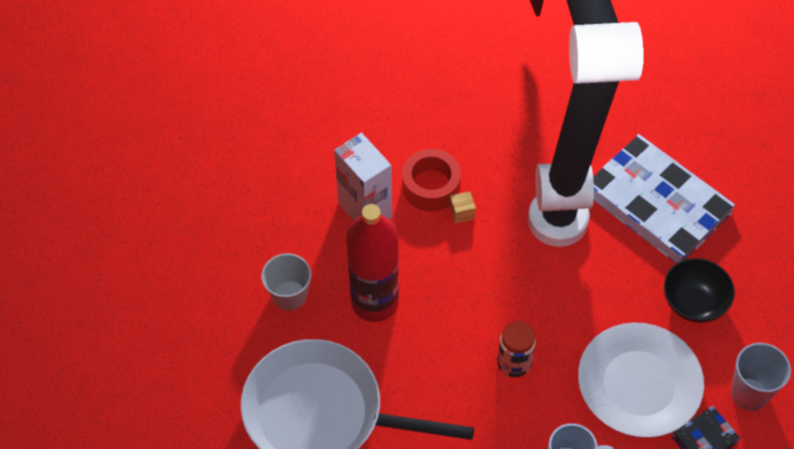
Relative to the camera, the pan at (320, 400) sits at a depth of 242 centimetres.
Relative to the camera, the cup at (759, 375) sits at a depth of 242 centimetres.
Relative to the camera, the spot at pixel (595, 356) sits at a depth of 245 centimetres.
Relative to the camera, the box at (362, 178) sits at a depth of 245 centimetres.
Relative to the camera, the spot at pixel (610, 95) sits at a depth of 211 centimetres.
Relative to the camera, the spot at pixel (142, 151) sits at a depth of 270 centimetres.
The camera is separated from the spot at pixel (433, 329) by 250 centimetres.
Seen from the camera, the spot at pixel (370, 219) lies at a depth of 226 centimetres.
